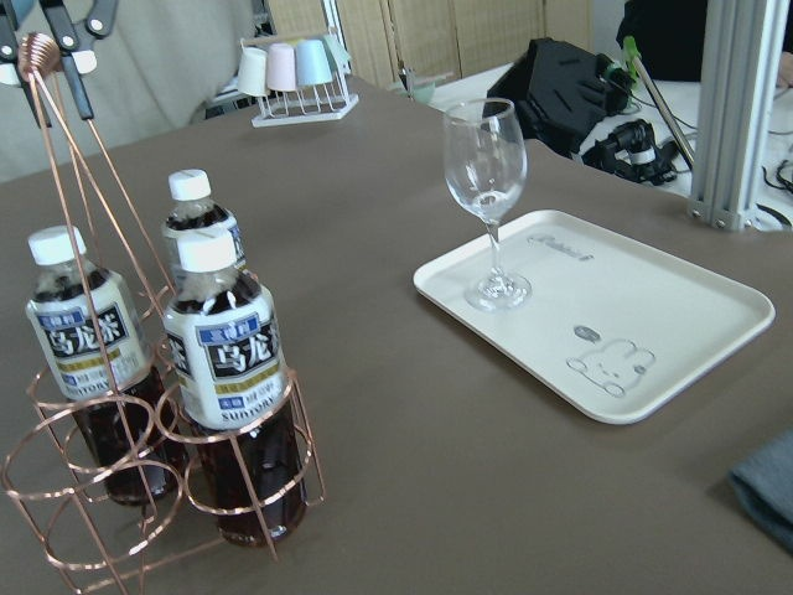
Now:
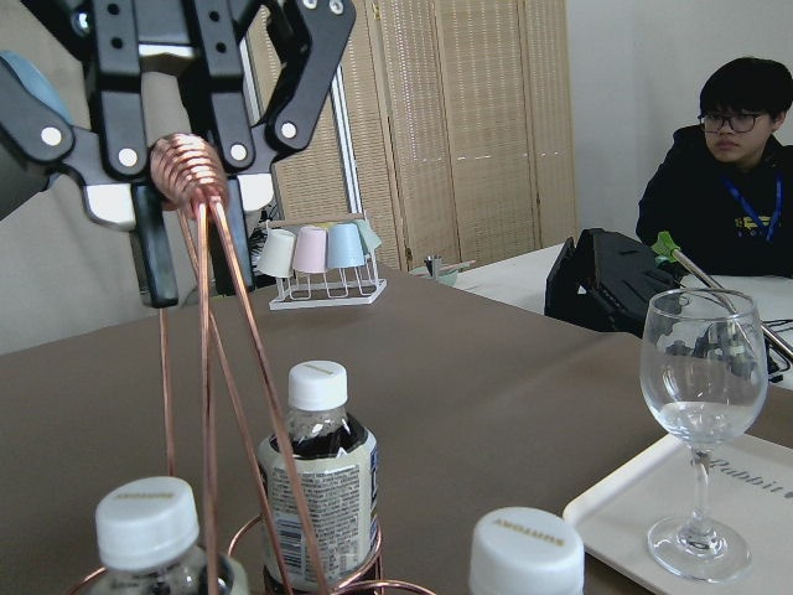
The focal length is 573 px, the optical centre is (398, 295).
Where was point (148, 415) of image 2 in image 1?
[145, 217]
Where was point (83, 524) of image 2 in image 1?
hidden
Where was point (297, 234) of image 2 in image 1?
[269, 53]
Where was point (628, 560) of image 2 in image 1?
[450, 300]
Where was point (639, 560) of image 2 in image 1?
[456, 300]
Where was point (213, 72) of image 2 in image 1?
out of view
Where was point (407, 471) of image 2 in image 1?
[326, 250]
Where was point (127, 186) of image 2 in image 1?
[11, 65]
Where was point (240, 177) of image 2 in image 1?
[74, 54]
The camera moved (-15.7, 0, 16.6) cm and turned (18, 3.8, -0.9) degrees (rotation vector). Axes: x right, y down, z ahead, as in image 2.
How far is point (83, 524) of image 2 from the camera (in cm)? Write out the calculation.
Same point in image 1: hidden, so can't triangulate
Depth ≈ 56.7 cm
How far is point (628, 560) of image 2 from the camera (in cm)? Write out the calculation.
Same point in image 1: (450, 300)
Lens distortion: small
With the camera's turn undone = (450, 300) rotated by (-18, -3.8, 0.9) degrees = (412, 487)
Disparity in x = 412 - 628 = -216 px
Pixels from centre = 412 - 398 = 14 px
Depth = (focal length × move right - pixels from centre × move ahead) / disparity = (573 × (-15.7) - 14 × 16.6) / (-216) = (-8996.1 - 232.4) / (-216) = -9228.5 / (-216) = 42.7 cm
